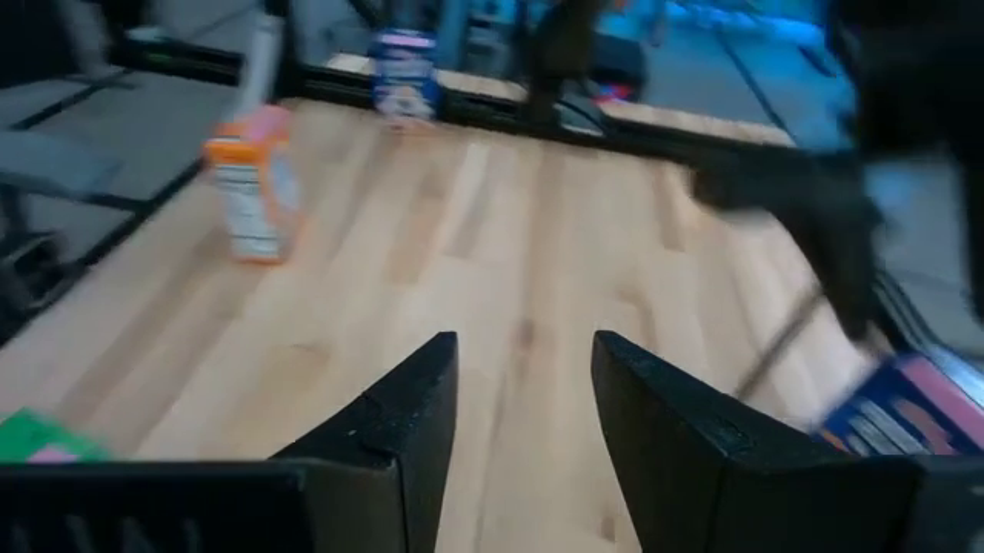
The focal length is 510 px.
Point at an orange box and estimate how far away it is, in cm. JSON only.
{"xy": [248, 145], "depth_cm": 37.9}
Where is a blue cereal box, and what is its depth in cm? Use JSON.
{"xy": [405, 86], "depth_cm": 62.2}
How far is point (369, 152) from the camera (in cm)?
62.7
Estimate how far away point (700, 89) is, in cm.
322.7
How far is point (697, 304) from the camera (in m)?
0.487
